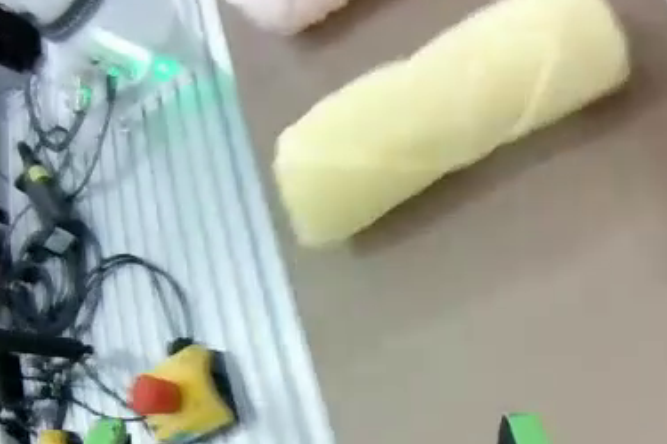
Operator: I need the width of the pale yellow roll.
Robot: around 6.9 cm
Operator: distance from the pale yellow roll at column 541, row 54 to the red button at column 153, row 396?
Robot: around 44.6 cm
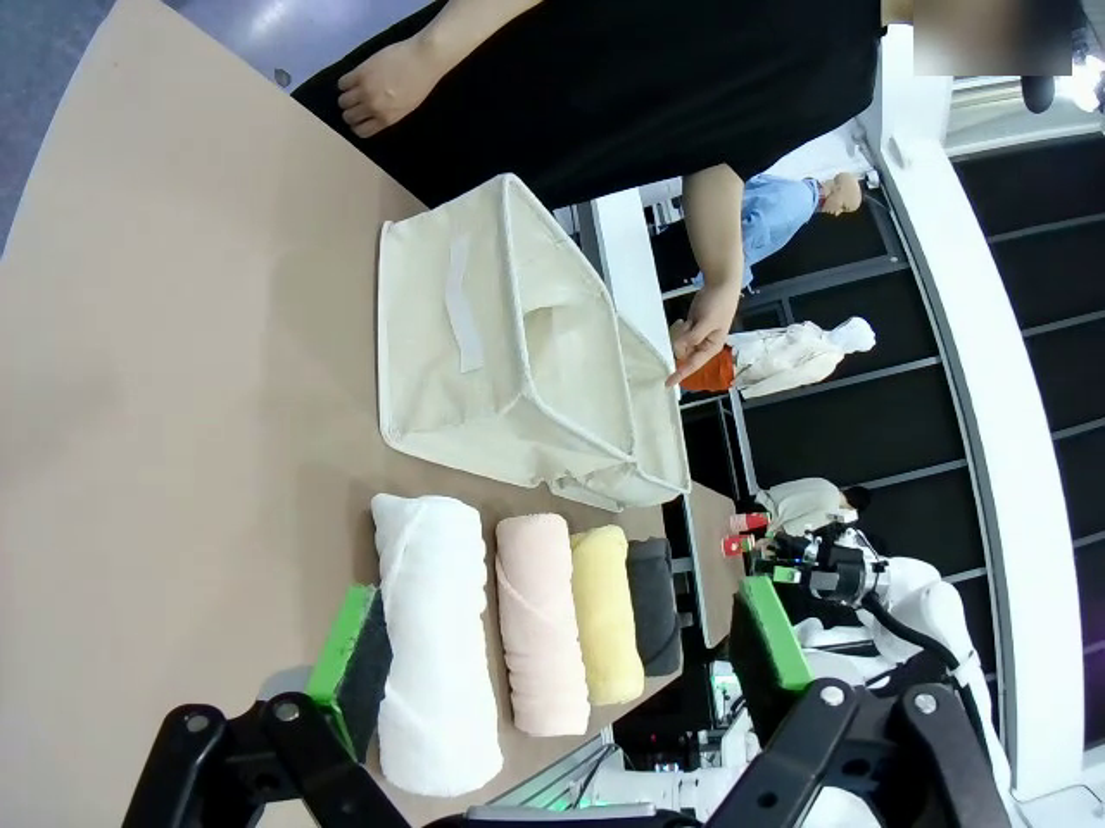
Operator: I need the width of the cream towel at column 539, row 628.
Robot: around 7.3 cm
Operator: distance from the cream towel at column 539, row 628 to the white terry towel at column 439, row 715?
Robot: around 19.6 cm
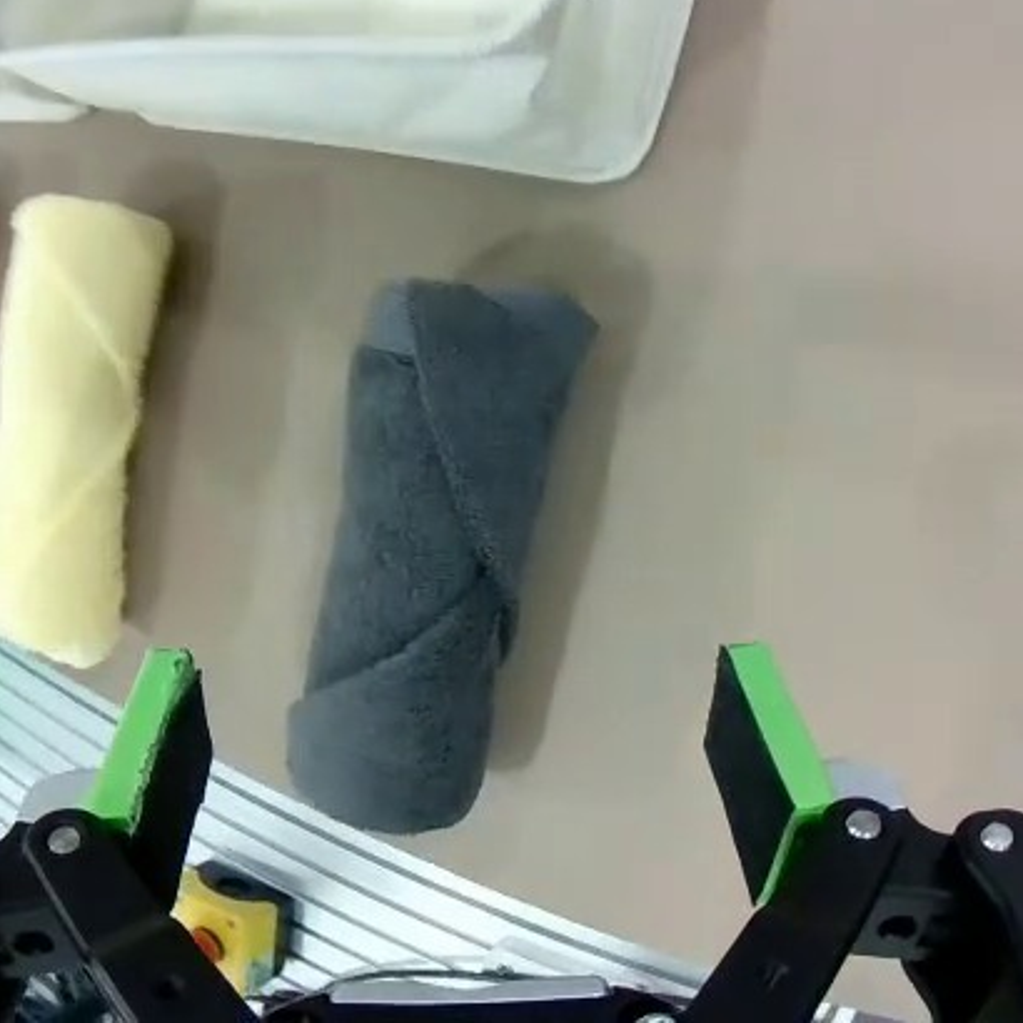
Operator: I need the width of the dark grey towel at column 460, row 368.
Robot: around 6.6 cm
Operator: distance from the yellow towel at column 88, row 263 to the dark grey towel at column 460, row 368?
Robot: around 19.9 cm
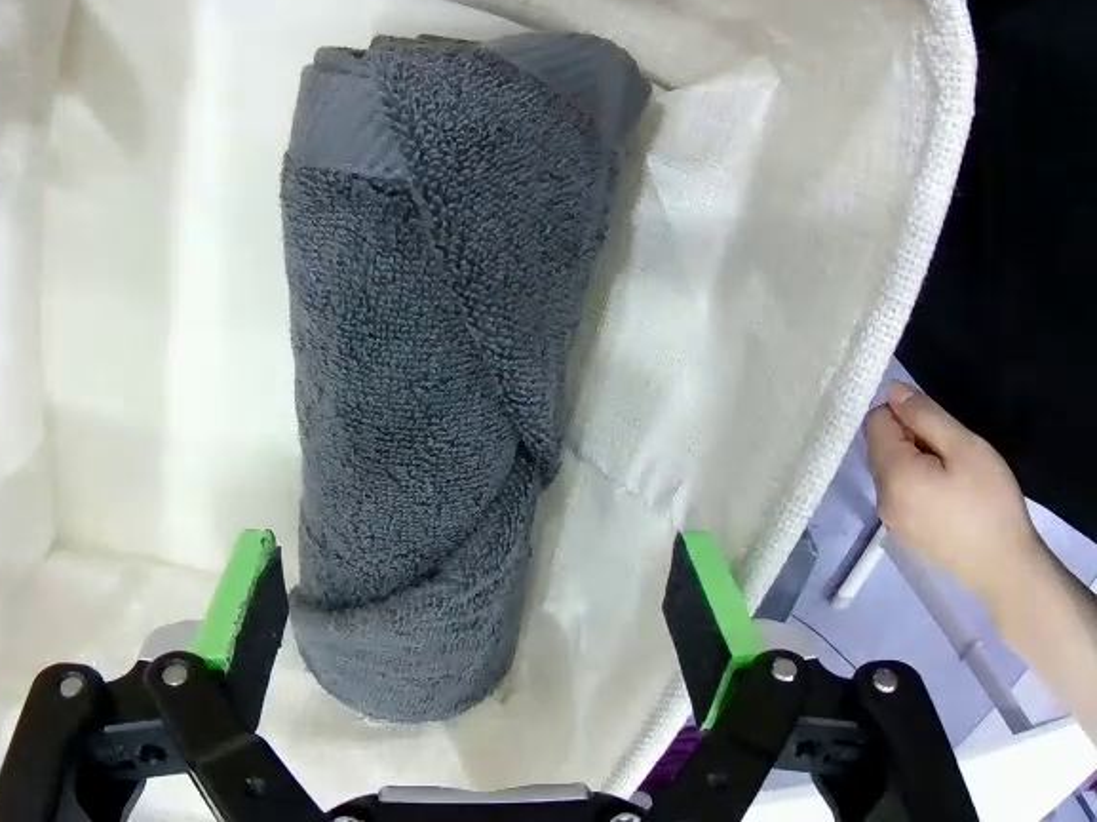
Operator: I need the width of the grey towel.
Robot: around 6.7 cm
